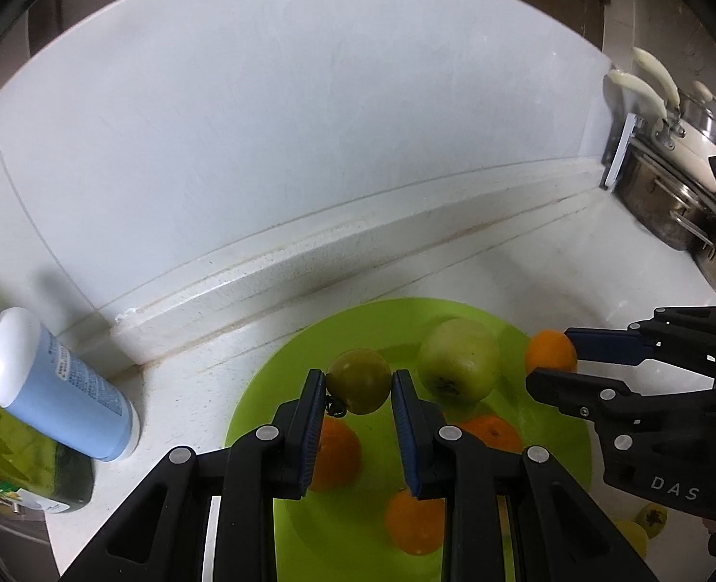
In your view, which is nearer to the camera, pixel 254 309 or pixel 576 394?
pixel 576 394

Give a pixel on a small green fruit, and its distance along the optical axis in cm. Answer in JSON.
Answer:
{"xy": [359, 380], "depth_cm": 10.7}

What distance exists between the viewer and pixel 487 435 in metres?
0.122

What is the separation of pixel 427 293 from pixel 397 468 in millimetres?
139

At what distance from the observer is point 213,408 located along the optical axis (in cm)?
17.7

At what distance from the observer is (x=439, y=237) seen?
10.62 inches

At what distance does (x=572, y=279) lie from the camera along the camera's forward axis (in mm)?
240

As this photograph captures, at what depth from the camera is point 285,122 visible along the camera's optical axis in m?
0.153

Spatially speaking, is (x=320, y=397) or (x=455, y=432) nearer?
(x=455, y=432)

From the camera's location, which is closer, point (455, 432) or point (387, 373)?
point (455, 432)

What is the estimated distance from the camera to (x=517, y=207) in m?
0.299

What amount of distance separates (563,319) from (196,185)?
0.971 ft

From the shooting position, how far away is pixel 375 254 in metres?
0.246

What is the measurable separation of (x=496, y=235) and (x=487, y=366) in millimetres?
189

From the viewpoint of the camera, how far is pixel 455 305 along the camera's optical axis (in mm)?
199

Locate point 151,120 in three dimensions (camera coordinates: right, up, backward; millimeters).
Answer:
(-111, 94, -110)

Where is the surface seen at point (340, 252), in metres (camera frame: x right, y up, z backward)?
(-0.013, 0.030, -0.227)

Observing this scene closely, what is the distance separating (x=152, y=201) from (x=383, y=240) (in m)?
0.176
